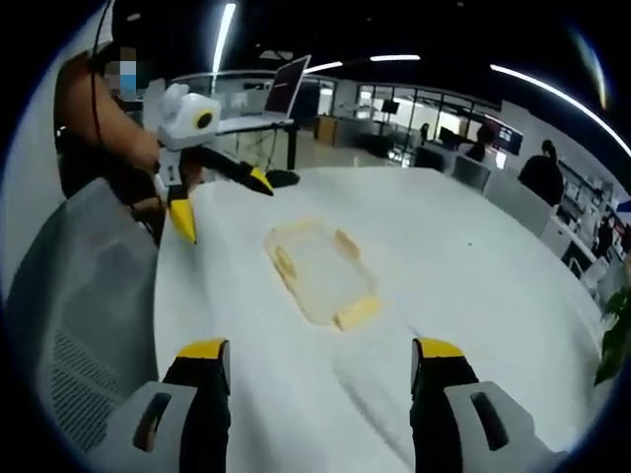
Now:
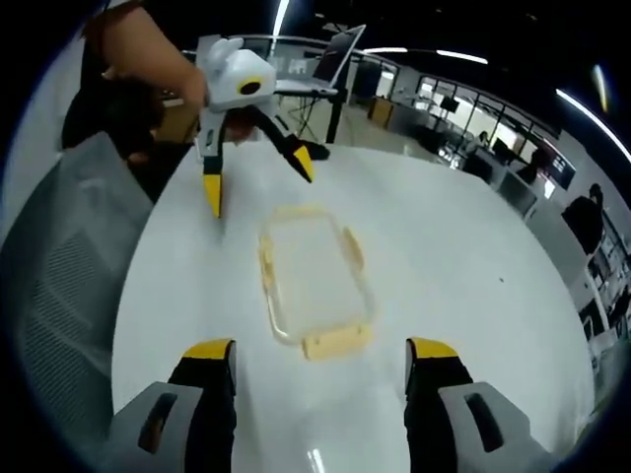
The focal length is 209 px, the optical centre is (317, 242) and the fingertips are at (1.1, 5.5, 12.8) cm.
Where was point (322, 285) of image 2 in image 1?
[332, 275]
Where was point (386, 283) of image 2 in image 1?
[380, 264]
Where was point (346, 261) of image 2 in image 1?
[343, 256]
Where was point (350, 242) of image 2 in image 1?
[343, 241]
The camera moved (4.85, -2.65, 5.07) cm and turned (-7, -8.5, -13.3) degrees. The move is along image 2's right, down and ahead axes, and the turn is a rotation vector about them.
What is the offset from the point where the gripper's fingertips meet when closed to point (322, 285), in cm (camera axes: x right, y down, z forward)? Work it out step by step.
Same point in image 1: (332, 275)
Lens distortion: small
Without the rotation = (332, 275) rotated by (7, 8.5, 13.3) degrees = (358, 256)
Shift in x = 358 - 322 = 36 px
Pixels from centre = 358 - 317 = 41 px
Depth = (focal length * move right - pixels from centre * move ahead) / shift = (209 * 4.85 - 41 * 5.07) / 36 = (1013.65 - 207.87) / 36 = 805.78 / 36 = 22.4 cm
Right of the camera = (x - centre x) * depth / focal length = (322 - 317) * 22.4 / 209 = 0.5 cm
Down from the camera = (y - centre y) * depth / focal length = (285 - 242) * 22.4 / 209 = 4.6 cm
Offset = (right, down, depth) - fingertips = (0.5, 4.6, 22.4) - (1.1, 5.5, 12.8) = (-0.6, -0.9, 9.6) cm
Between the fingers? no
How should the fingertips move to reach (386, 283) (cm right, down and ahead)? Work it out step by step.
Same point in image 1: (380, 264)
Lens distortion: small
Without the rotation = (380, 264) rotated by (7, 8.5, 13.3) degrees = (410, 257)
Shift in y = 257 - 283 = -26 px
Pixels from centre = 257 - 242 = 15 px
Depth = (focal length * move down - pixels from centre * move ahead) / shift = (209 * (-2.65) - 15 * 5.07) / (-26) = (-553.85 - 76.05) / (-26) = -629.9 / (-26) = 24.2 cm
Right of the camera ≈ 8.4 cm
Down from the camera ≈ 5.0 cm
Offset = (right, down, depth) - fingertips = (8.4, 5.0, 24.2) - (1.1, 5.5, 12.8) = (7.3, -0.5, 11.4) cm
Between the fingers? no
